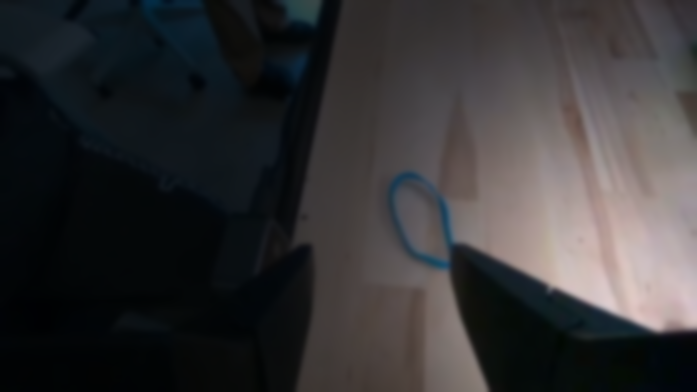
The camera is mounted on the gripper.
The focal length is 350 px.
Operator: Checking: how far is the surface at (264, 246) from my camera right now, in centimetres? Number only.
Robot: 19.5
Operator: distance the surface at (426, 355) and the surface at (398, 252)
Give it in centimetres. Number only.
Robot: 6.8
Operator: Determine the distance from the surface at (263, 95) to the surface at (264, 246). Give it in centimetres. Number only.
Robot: 135.9
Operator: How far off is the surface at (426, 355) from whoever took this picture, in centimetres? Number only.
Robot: 21.5
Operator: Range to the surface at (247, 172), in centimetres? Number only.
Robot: 125.3
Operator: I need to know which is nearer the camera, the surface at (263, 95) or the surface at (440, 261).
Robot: surface at (440, 261)
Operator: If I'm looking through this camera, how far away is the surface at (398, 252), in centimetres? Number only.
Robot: 24.8
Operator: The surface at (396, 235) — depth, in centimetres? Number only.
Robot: 25.3
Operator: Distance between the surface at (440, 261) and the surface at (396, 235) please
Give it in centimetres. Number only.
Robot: 3.5
